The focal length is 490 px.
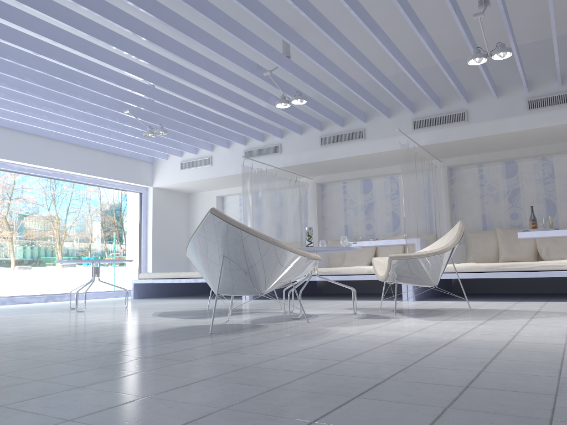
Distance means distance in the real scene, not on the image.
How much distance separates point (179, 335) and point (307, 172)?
5553mm

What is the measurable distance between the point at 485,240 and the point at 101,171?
609 centimetres

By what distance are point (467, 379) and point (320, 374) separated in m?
0.47

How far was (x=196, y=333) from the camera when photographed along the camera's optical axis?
293cm

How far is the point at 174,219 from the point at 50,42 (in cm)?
442

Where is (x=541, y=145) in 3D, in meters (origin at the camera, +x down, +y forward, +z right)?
(-0.92, 6.74, 3.54)

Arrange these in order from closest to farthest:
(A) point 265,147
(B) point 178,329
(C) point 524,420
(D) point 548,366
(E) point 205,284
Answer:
(C) point 524,420, (D) point 548,366, (B) point 178,329, (A) point 265,147, (E) point 205,284

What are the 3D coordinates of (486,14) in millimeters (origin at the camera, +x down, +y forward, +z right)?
(-2147, 5326, 2207)

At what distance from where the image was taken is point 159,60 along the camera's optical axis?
5025 mm

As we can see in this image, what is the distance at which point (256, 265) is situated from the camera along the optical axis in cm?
307

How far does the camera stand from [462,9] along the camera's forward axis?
5210 mm

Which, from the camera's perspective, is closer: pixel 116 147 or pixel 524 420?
pixel 524 420

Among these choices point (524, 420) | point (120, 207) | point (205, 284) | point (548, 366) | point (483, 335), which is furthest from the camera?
point (120, 207)

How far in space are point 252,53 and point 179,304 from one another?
324cm

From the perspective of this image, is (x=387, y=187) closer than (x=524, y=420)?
No

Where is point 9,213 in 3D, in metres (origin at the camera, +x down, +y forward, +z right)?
(0.02, 8.58, -4.79)

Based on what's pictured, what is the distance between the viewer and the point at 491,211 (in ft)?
23.5

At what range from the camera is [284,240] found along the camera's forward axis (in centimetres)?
762

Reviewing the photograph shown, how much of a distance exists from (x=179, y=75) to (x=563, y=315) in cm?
420

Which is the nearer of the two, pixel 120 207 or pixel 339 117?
pixel 339 117

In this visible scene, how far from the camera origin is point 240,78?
563 centimetres

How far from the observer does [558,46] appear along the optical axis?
5.85 meters

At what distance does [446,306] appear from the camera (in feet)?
14.9
